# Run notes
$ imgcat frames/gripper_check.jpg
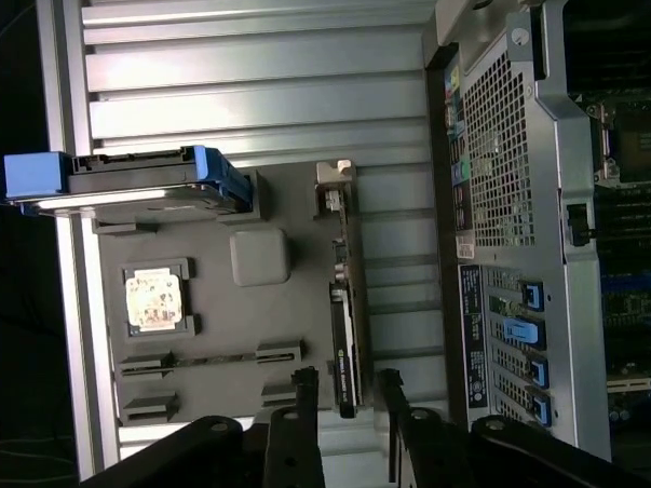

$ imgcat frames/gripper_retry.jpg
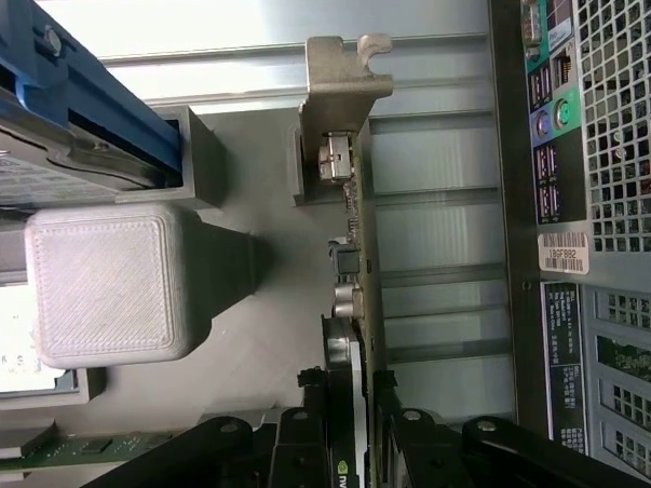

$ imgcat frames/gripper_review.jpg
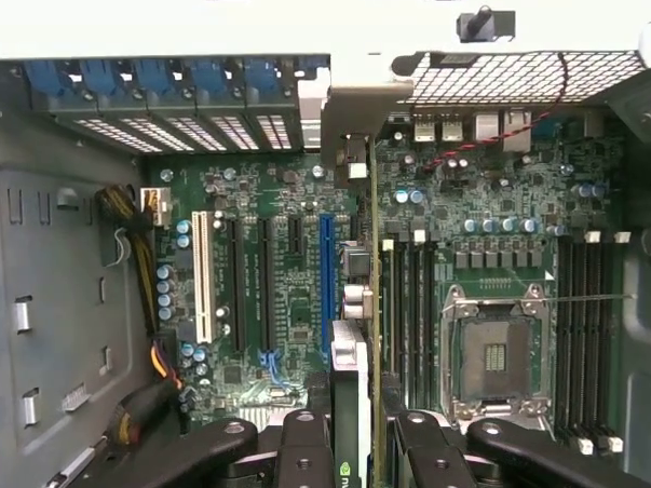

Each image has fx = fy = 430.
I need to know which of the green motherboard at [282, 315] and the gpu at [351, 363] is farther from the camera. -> The green motherboard.
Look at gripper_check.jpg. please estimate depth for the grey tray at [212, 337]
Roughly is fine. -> 35cm.
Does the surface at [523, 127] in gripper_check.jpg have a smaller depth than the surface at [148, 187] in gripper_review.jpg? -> Yes.
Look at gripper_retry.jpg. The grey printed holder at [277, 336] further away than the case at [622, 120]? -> Yes.
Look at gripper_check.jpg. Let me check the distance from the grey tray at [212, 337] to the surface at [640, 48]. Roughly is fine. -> 43cm.
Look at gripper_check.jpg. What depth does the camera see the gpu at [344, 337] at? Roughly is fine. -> 28cm.
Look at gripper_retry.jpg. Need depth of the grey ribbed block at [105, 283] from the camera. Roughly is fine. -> 7cm.
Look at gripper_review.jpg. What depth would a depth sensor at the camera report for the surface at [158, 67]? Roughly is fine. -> 16cm.
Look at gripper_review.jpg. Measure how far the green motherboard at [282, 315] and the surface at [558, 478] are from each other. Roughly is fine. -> 22cm.
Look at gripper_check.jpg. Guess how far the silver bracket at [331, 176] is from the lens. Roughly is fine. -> 24cm.
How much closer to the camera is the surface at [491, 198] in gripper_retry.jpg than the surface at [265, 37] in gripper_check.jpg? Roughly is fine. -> 14cm.
